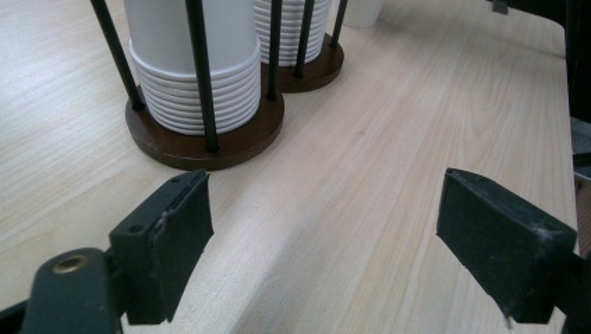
The spot at pixel (303, 96) — depth? Reply in plain English.
Seen from the camera, the spot at pixel (303, 96) lies at a depth of 24.8 centimetres.

please estimate depth for the spot at pixel (524, 124)
Reply in plain English.
In this image, the depth of the spot at pixel (524, 124) is roughly 25.8 centimetres.

Of the spot at pixel (24, 88) and the spot at pixel (165, 194), which is a longer way from the camera? Reply in plain English.
In this photo, of the spot at pixel (24, 88) and the spot at pixel (165, 194), the more distant one is the spot at pixel (24, 88).

